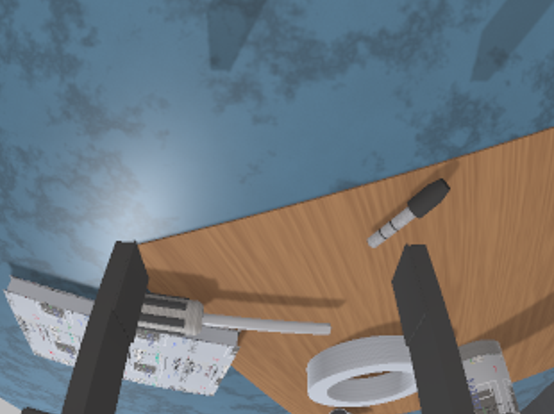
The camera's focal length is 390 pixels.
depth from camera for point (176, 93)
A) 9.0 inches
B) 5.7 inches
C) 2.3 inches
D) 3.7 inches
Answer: B
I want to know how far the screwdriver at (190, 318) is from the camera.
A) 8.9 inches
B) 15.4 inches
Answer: A
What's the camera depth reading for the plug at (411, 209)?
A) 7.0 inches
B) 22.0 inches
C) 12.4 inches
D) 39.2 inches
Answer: A
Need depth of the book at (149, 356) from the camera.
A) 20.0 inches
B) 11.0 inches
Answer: B
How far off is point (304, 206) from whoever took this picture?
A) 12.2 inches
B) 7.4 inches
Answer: B
